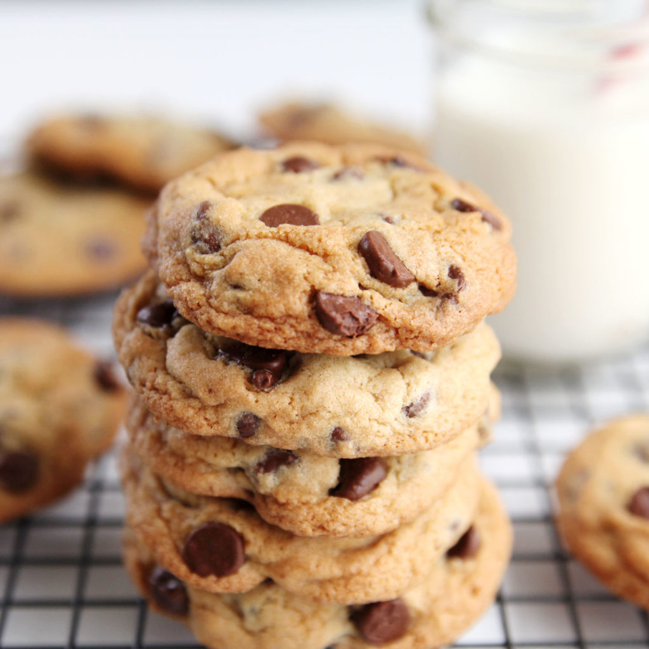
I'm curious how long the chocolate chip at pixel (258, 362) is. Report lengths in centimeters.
1.3 cm
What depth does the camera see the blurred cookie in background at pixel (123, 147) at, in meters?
0.403 m
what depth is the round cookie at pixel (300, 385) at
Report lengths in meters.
0.244 m
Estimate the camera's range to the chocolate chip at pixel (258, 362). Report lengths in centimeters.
24.3 cm
